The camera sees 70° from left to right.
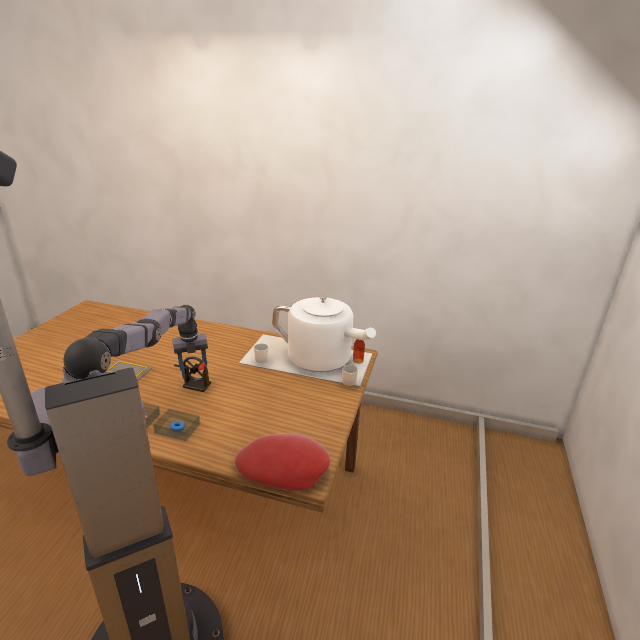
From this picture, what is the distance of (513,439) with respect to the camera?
2.77 m

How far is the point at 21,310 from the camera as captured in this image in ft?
11.66

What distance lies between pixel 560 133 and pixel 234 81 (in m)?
1.65

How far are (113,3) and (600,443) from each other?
3.35 metres

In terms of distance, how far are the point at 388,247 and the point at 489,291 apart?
1.989 ft

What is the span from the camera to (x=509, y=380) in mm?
2719

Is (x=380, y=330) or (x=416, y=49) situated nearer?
(x=416, y=49)

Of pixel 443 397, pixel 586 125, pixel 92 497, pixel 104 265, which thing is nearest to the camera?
pixel 92 497

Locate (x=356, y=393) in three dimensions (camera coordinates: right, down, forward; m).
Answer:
(0.151, 0.305, 1.897)

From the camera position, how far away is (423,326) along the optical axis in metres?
2.73

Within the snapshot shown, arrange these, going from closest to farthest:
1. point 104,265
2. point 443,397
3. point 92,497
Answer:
point 92,497 < point 443,397 < point 104,265

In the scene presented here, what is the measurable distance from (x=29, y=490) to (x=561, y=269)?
294.8cm

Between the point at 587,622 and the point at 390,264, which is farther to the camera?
the point at 390,264

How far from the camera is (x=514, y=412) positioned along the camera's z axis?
2801 mm

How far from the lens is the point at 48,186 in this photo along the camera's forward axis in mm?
3063

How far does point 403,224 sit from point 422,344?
0.75 m

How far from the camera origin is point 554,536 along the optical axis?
2172mm

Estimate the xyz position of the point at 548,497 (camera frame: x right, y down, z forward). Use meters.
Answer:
(1.190, 0.924, 2.381)

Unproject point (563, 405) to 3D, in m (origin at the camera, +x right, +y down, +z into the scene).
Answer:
(1.432, 0.503, 2.689)

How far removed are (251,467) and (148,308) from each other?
7.030 feet

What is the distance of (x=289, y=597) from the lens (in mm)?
1876

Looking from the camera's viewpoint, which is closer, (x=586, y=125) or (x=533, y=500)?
(x=586, y=125)

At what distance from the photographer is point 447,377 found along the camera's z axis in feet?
9.28
